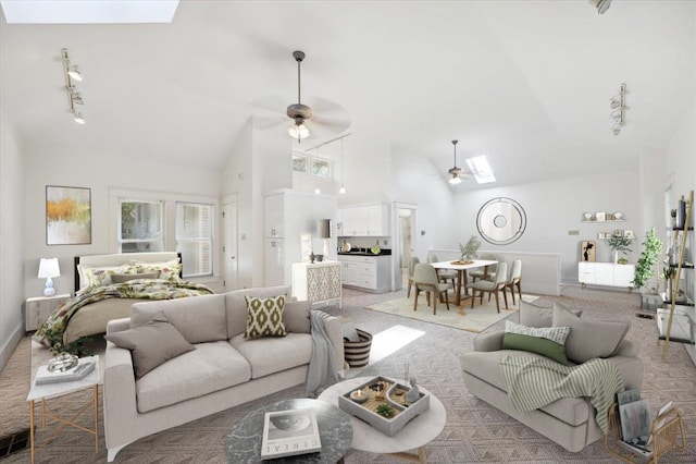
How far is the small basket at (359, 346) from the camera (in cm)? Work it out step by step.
Edges: (357, 328), (357, 368)
True size: about 40.9 cm
Apparent size = 368 - 328 = 40 px
Focal length: about 320 px
Distance from the camera = focal length * true size / apparent size = 320 * 40.9 / 40 = 327.2 cm
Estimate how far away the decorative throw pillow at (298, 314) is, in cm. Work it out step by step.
Edges: (296, 300), (296, 333)
True size: about 32.0 cm
Apparent size = 333 - 300 = 33 px
Distance from the camera = focal length * true size / apparent size = 320 * 32.0 / 33 = 310.3 cm
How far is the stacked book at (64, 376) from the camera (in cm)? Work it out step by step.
Edges: (35, 378), (95, 366)
True size: about 40.6 cm
Apparent size = sqrt((95 - 35)^2 + (378 - 366)^2) = 61 px
Distance from the camera = focal length * true size / apparent size = 320 * 40.6 / 61 = 213.0 cm
